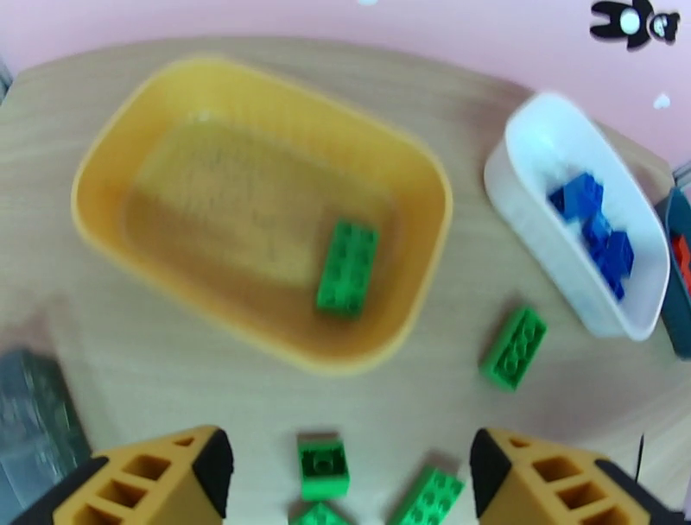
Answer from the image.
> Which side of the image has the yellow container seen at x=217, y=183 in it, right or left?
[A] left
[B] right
[A]
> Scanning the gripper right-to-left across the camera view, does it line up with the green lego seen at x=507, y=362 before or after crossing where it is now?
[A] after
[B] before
[B]
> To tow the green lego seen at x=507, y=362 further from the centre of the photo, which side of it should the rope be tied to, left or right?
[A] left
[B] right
[B]
